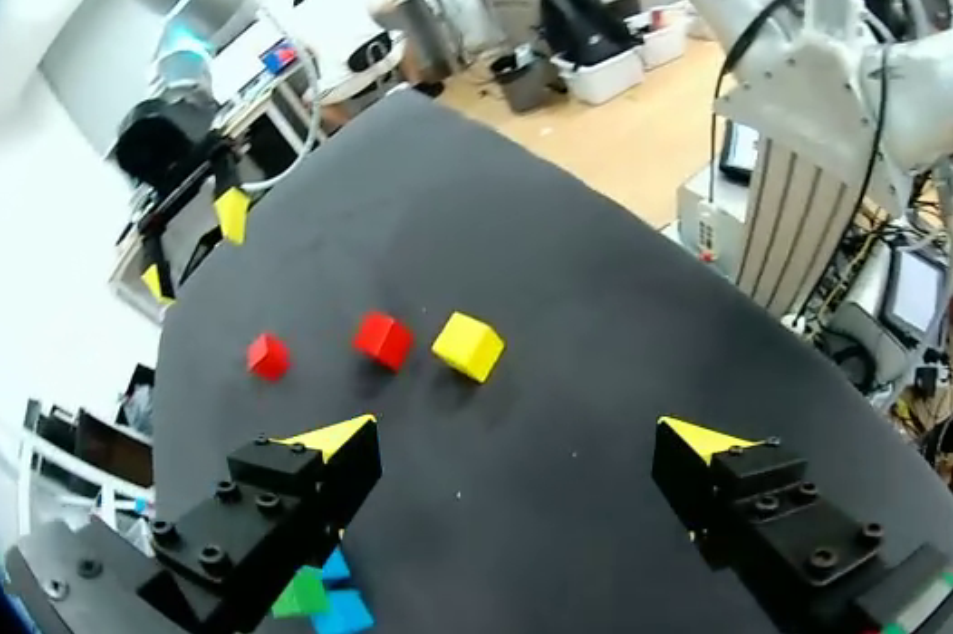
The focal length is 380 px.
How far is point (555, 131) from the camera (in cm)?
167.8
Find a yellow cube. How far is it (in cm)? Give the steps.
Location: (470, 346)
Endpoints: (443, 330), (494, 360)
Size in the image = √((494 - 443)² + (360 - 330)²) = 59 px
Physical size ≈ 3.9 cm
Depth = focal length × physical size / size in the image = 380 × 3.9 / 59 = 25.1 cm
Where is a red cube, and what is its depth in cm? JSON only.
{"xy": [385, 339], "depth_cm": 26.5}
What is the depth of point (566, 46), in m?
1.535
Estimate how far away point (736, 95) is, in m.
0.374
